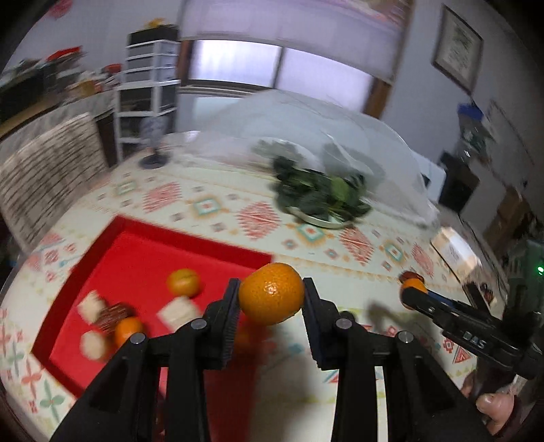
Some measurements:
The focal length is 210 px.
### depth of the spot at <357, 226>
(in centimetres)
39.9 cm

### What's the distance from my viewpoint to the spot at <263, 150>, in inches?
19.3 in

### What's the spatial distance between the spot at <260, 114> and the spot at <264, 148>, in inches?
3.4 in

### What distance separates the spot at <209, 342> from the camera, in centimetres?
7.0 cm

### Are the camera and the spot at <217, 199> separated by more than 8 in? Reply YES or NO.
YES

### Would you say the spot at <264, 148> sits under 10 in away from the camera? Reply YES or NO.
NO

